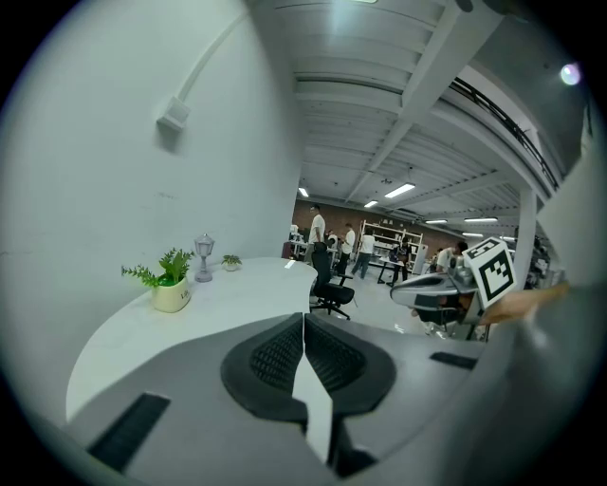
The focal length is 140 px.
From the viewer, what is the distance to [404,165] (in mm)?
2482

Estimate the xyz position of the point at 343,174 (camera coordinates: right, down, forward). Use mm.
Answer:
(1152, -1994, 3781)

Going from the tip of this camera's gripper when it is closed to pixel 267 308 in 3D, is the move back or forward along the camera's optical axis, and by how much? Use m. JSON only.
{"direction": "forward", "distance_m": 0.349}

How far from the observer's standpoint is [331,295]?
202.1 centimetres

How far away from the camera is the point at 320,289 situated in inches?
82.75

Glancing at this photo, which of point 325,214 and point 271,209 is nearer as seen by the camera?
point 271,209

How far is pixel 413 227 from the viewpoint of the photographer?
504.3 centimetres

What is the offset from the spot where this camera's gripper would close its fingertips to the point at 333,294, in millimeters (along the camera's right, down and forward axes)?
(431, 699, 1904)

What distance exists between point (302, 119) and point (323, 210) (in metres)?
3.783

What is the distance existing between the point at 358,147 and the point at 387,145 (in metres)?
0.714

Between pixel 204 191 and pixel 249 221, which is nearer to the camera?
pixel 204 191

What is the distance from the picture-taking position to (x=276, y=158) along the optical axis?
1214 millimetres

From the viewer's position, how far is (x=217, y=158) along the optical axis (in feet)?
1.865

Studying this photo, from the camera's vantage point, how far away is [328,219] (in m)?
5.289

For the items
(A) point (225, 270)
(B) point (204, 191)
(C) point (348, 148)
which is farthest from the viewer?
(C) point (348, 148)

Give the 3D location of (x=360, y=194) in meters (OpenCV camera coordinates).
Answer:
(2.061, -1.786, 4.791)

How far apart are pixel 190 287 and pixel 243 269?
30.9 cm

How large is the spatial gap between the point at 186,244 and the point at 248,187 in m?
0.559

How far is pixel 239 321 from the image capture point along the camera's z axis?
0.363 m

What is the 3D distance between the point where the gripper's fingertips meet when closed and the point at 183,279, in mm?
453

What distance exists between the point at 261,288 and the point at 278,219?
1163mm

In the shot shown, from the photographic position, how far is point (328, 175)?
4036mm

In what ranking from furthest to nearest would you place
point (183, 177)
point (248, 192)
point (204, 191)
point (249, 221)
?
point (249, 221) > point (248, 192) > point (204, 191) > point (183, 177)

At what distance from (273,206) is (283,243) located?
2.478 feet

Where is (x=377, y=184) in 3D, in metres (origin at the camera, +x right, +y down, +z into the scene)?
(2.214, -1.761, 3.803)

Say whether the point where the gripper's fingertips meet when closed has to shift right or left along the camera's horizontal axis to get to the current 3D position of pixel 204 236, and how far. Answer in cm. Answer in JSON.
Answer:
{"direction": "left", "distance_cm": 40.2}

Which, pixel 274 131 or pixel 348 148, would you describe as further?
pixel 348 148
